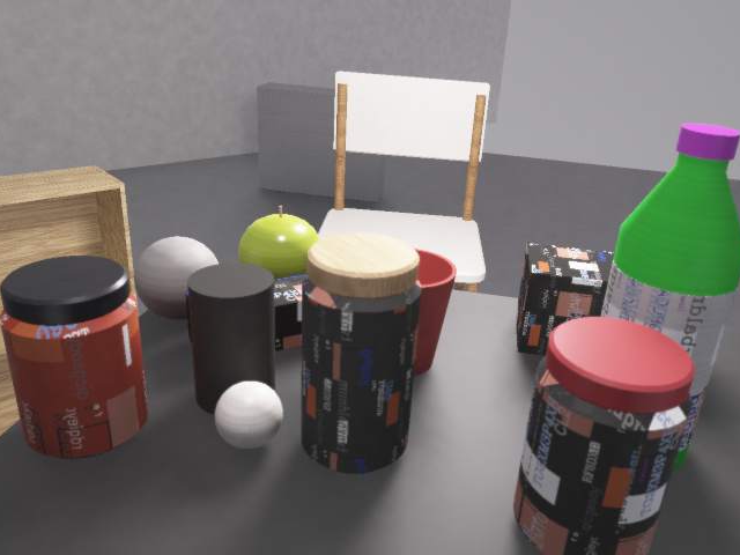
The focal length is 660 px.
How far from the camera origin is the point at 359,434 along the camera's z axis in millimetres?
367

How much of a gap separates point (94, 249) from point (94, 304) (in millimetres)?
1384

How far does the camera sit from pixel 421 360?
47.7 centimetres

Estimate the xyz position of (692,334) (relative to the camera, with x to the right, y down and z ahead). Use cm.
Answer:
(17.8, 3.2, 35.3)

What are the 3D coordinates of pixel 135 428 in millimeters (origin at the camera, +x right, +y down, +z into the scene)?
(-140, 90, 402)

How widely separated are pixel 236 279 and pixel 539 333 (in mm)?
240

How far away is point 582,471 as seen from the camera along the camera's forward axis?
298 millimetres

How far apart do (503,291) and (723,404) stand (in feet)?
6.939

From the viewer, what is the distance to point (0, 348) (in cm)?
142.0

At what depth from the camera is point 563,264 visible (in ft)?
1.674

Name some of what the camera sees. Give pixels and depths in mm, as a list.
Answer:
- cylinder (231, 328): 404 mm
- ball (169, 274): 507 mm
- jar (359, 350): 344 mm

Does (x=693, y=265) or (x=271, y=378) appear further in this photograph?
(x=271, y=378)

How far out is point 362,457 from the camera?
374 mm

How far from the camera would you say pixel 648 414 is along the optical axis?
11.21 inches

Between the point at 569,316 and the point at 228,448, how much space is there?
0.269 m

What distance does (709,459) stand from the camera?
1.339 ft

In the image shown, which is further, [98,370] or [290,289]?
[290,289]

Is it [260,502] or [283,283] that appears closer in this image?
[260,502]
